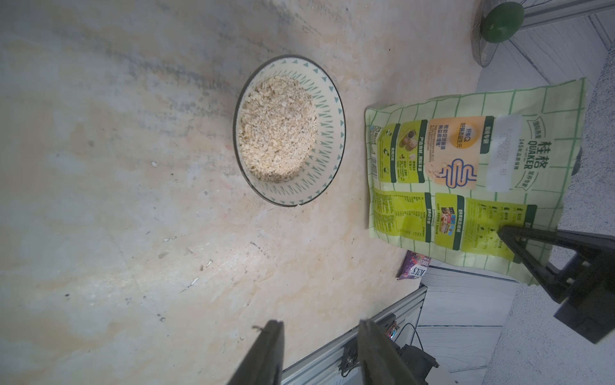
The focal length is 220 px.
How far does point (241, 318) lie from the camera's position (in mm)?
273

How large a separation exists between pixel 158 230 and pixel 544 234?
1.202ft

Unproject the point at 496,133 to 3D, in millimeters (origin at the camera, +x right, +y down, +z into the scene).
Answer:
(185, -67, 219)

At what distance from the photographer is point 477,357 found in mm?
622

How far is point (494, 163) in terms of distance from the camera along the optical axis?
0.225 meters

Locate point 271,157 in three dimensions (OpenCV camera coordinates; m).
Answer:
(-0.039, -0.039, 0.197)

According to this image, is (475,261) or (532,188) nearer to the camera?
(532,188)

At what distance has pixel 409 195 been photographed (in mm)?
299

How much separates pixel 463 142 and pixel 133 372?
1.323 ft

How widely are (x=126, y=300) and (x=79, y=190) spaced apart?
0.095m

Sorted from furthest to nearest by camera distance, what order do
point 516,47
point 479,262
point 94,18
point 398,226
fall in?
point 516,47, point 398,226, point 479,262, point 94,18

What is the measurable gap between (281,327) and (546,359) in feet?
2.530

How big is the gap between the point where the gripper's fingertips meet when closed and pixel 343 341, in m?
0.410

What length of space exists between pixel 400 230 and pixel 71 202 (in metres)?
0.355

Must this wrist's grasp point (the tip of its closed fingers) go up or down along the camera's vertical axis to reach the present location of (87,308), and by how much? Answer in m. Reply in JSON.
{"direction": "down", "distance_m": 0.029}

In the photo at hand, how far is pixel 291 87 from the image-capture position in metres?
0.188

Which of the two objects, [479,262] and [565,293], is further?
[479,262]

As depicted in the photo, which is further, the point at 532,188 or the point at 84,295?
the point at 532,188

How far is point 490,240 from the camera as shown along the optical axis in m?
0.250

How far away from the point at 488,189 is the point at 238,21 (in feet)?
0.964

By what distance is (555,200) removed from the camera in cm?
20.4

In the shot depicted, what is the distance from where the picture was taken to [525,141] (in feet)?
0.677

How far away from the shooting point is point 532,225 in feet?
0.726

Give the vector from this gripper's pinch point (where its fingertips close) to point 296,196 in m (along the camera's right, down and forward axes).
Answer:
(-0.018, -0.056, 0.121)

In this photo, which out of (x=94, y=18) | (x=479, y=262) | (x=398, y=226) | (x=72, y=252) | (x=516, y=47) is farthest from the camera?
(x=516, y=47)

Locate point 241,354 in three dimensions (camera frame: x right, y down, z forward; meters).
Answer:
(-0.098, 0.189, 0.287)

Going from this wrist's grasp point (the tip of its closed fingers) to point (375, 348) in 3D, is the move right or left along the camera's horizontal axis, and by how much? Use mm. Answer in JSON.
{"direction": "right", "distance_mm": 20}
